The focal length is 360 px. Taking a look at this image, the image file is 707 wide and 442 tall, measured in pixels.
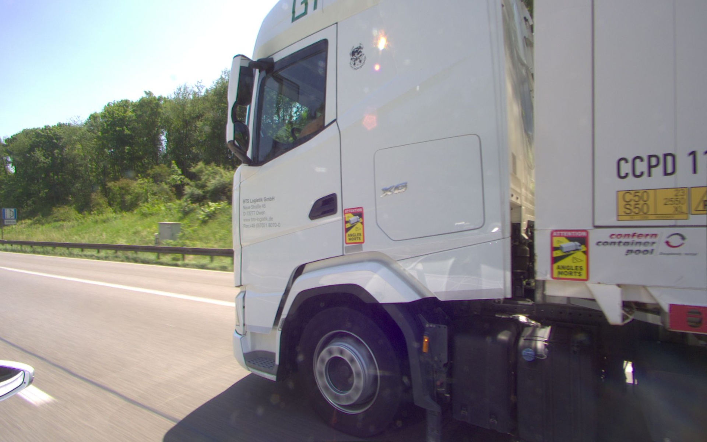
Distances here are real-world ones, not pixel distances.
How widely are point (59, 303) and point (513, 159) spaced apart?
28.9 ft

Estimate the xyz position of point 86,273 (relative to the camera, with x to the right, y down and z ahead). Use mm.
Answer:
(-8973, 1490, 12144)

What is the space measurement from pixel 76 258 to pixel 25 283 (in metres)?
9.25

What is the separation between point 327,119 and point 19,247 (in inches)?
1323

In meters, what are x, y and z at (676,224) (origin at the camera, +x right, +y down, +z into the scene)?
(1.47, -0.01, 1.64)

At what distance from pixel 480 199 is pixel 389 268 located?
0.76 meters

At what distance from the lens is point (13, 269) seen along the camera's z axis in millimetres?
13602

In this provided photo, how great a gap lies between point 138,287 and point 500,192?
387 inches

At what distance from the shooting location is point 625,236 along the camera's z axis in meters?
1.73

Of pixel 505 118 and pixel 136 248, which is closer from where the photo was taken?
pixel 505 118

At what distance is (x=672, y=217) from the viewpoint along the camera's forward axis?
1.64 meters

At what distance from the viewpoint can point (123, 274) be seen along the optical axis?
1211cm

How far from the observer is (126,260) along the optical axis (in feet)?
56.7

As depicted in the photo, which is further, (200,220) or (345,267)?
(200,220)

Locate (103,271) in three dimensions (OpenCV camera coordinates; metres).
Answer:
(-8.85, 1.49, 12.79)

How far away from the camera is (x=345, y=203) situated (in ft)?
8.64

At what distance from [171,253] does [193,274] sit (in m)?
8.35

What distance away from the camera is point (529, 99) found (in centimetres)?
200

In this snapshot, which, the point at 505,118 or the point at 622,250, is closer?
the point at 622,250

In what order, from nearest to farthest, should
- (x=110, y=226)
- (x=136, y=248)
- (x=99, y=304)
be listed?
1. (x=99, y=304)
2. (x=136, y=248)
3. (x=110, y=226)

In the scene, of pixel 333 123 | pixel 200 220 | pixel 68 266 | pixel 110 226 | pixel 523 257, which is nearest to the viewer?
pixel 523 257

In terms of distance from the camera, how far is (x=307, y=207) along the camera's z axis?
284 cm

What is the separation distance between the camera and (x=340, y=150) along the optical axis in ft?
8.77
